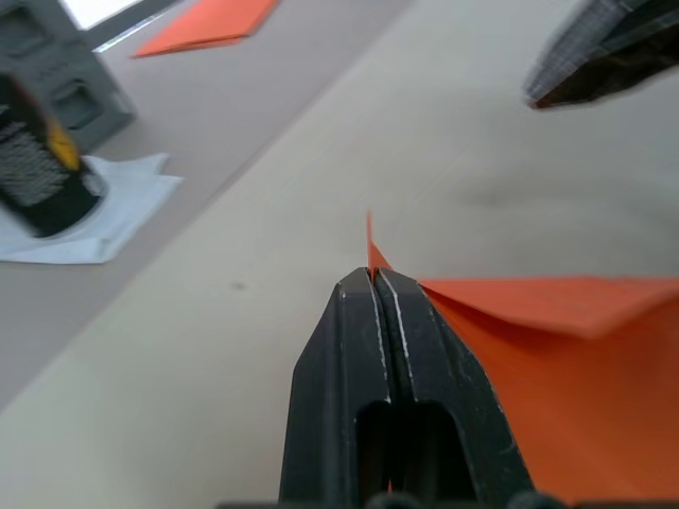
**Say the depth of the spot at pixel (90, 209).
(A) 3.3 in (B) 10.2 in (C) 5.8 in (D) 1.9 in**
B

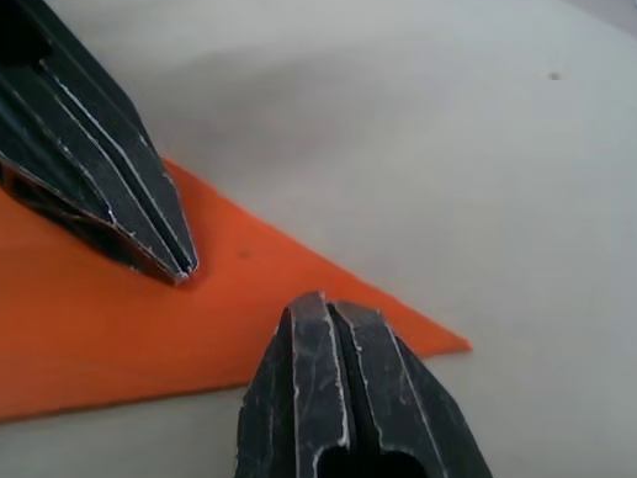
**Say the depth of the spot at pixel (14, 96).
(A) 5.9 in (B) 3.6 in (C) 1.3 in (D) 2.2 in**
B

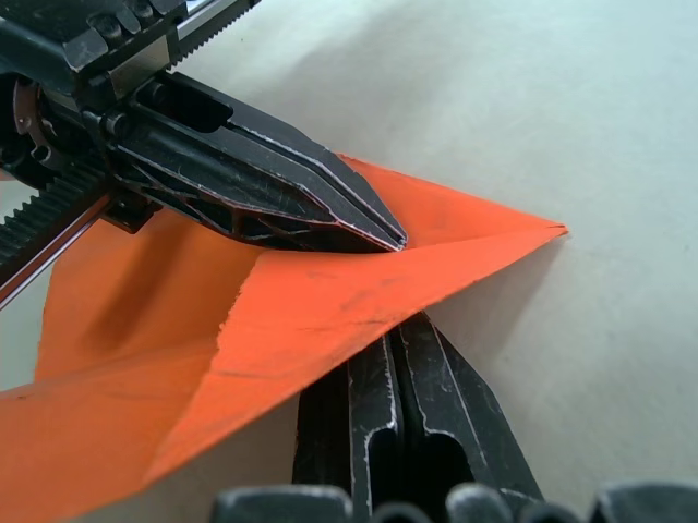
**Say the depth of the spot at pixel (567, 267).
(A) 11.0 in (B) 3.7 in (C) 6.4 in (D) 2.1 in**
B

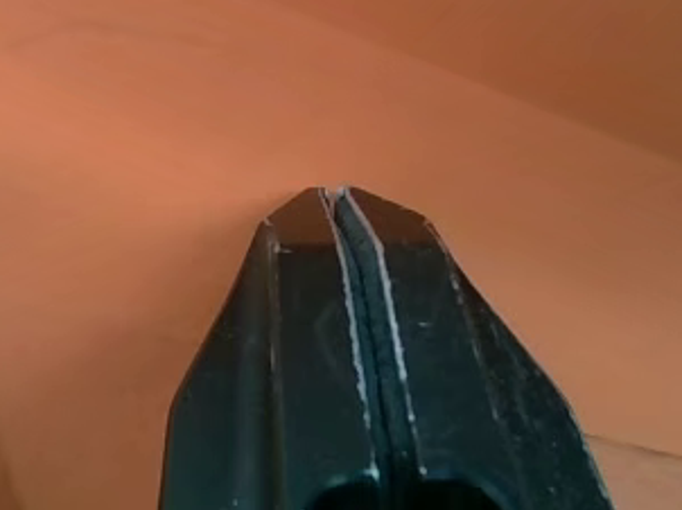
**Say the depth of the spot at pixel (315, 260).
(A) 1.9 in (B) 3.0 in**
B

